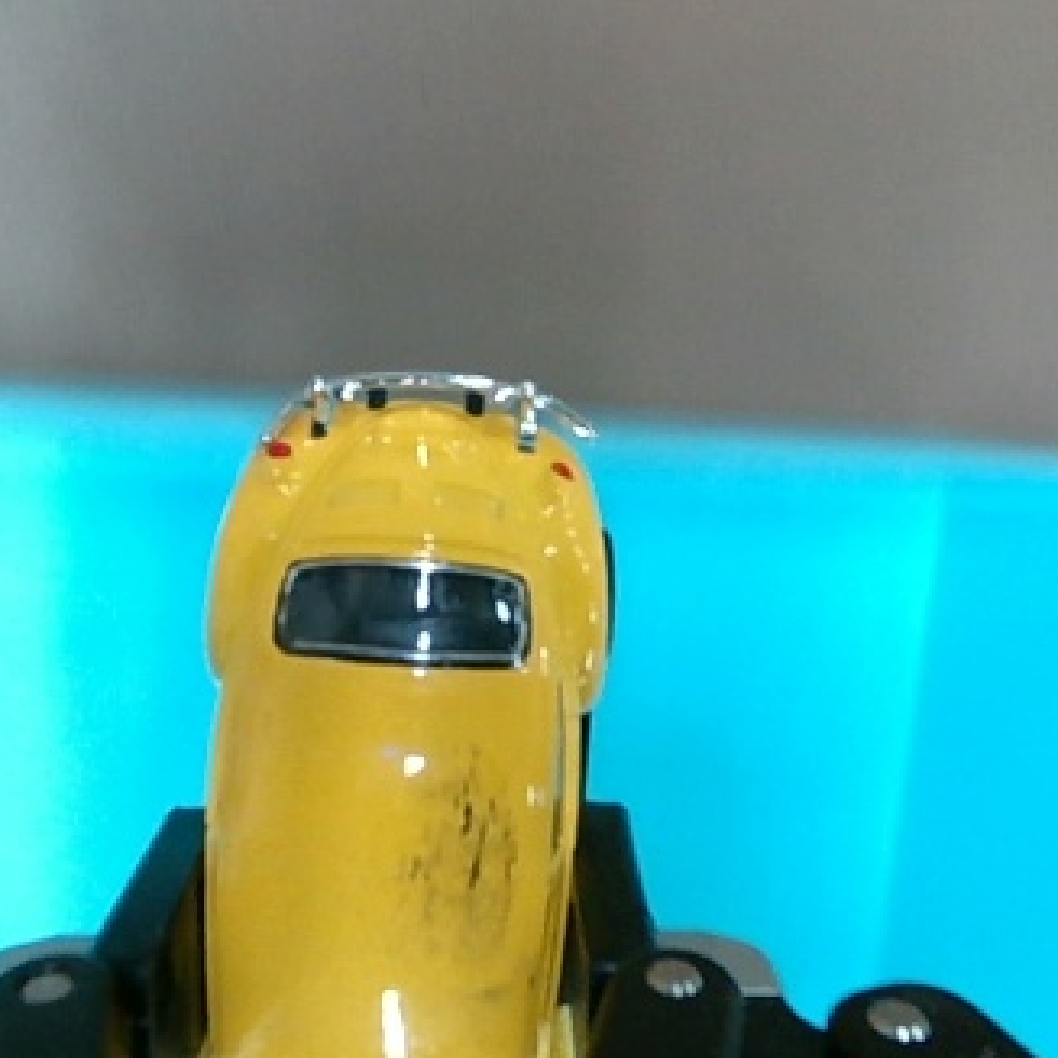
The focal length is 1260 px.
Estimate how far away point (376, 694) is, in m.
0.138
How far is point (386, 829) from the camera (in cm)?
13.5
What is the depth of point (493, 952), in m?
0.134
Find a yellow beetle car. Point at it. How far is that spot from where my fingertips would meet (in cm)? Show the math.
Where the fingertips would meet: pixel (390, 873), depth: about 16.4 cm
Yellow beetle car: pixel (412, 554), depth: about 14.2 cm
Ahead = object depth - fingertip depth = 14.2 - 16.4 = -2.2 cm
Right of the fingertips: about 0.4 cm
Down from the fingertips: about -4.5 cm
Distance = sqrt(ahead^2 + right^2 + down^2) = sqrt((-2.2)^2 + 0.4^2 + (-4.5)^2) = 5.0 cm
